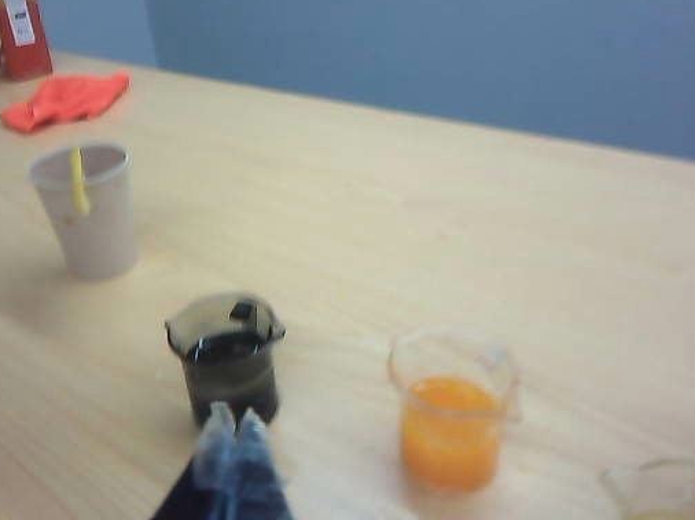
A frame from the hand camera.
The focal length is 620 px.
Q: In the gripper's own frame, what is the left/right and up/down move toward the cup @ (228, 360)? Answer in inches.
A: left 1 inch, down 7 inches
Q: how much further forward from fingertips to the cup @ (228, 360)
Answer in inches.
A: 7 inches
